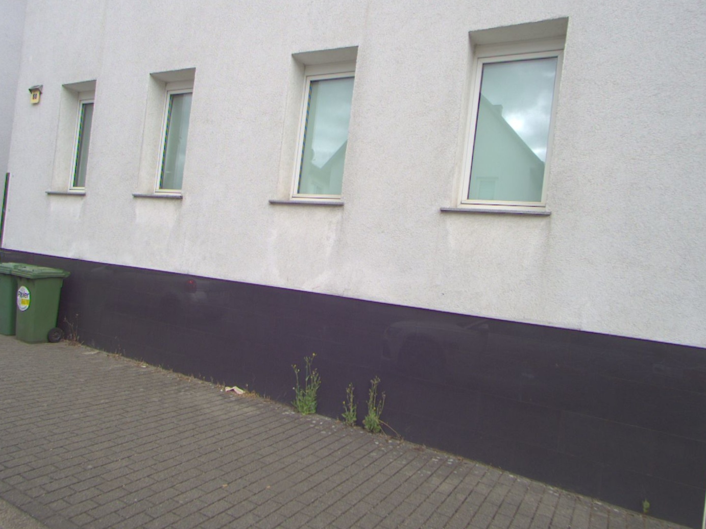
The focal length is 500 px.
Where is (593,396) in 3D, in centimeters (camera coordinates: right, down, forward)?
(175, 93, 375)

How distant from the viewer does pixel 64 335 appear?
6.49m

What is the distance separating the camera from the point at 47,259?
6.86 meters

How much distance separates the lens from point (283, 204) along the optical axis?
5.13m

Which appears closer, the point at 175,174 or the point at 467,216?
the point at 467,216

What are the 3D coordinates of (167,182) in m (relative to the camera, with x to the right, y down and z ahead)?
(-2.44, -1.03, 6.51)

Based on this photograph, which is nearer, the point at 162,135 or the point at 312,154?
the point at 312,154

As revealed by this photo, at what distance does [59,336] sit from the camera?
250 inches

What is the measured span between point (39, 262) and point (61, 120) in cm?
198

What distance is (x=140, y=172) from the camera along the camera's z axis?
6.18 m

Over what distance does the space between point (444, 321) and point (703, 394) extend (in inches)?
70.7

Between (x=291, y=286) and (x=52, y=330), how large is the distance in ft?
11.7

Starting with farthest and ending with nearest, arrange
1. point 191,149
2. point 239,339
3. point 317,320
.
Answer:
point 191,149
point 239,339
point 317,320

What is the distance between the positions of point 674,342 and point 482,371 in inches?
51.7

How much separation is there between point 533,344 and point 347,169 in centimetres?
221

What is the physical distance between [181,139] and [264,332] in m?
2.76

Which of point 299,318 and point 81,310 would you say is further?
point 81,310

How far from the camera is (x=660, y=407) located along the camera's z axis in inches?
141

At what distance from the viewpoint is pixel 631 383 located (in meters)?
3.68

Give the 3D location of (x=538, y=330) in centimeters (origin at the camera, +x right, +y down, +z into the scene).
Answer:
(142, 49, 395)

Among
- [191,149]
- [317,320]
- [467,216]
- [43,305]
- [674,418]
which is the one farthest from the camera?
[43,305]

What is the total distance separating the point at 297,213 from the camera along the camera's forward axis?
5.07 m

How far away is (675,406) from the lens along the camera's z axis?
354 cm
